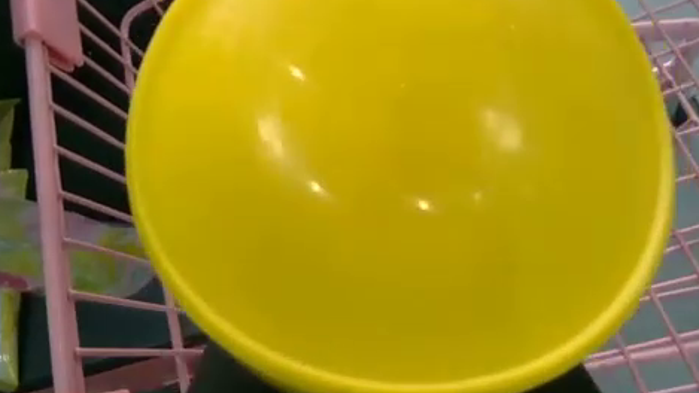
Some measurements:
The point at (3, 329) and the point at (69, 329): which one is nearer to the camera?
the point at (69, 329)
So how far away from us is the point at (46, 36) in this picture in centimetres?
about 20.3 cm
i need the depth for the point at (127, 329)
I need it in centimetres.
about 39.4 cm
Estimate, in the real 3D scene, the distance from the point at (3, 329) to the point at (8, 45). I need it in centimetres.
about 24.1 cm
